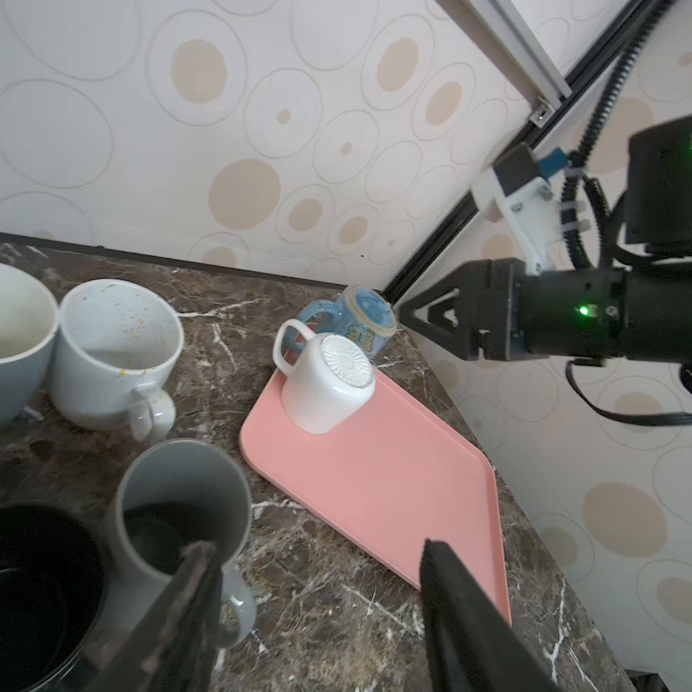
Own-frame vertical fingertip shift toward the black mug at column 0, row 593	down
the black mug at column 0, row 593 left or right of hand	left
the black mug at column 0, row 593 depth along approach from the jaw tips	3.6 inches
